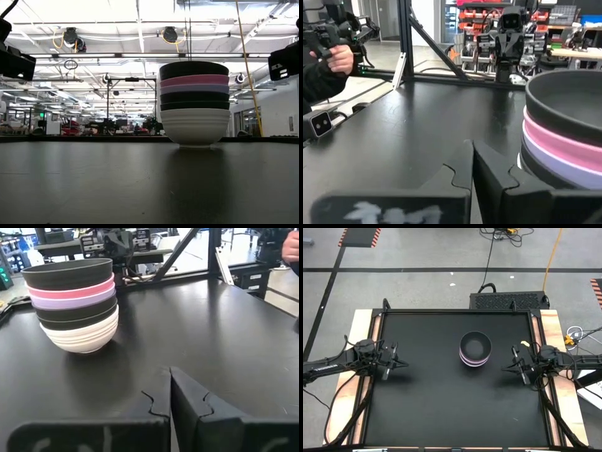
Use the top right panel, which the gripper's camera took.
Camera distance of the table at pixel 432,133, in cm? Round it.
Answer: 43cm
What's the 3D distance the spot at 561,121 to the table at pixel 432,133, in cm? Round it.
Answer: 31cm
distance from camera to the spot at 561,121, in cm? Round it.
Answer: 15cm
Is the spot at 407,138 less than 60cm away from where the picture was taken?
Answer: yes
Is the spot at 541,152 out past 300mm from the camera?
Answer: no
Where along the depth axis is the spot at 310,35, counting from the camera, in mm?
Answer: 562mm
